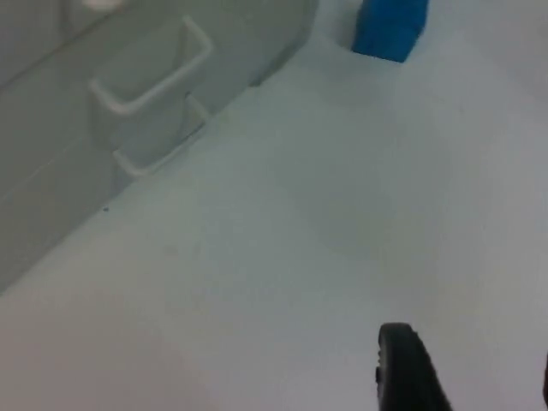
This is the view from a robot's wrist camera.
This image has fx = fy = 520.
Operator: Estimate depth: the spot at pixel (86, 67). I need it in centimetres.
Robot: 27.4
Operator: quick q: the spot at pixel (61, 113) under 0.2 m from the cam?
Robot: no
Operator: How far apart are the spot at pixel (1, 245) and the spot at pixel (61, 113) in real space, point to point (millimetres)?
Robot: 99
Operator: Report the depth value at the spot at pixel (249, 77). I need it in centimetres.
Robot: 43.5
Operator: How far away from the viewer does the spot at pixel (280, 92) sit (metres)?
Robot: 0.441
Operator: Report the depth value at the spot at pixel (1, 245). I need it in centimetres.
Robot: 32.3
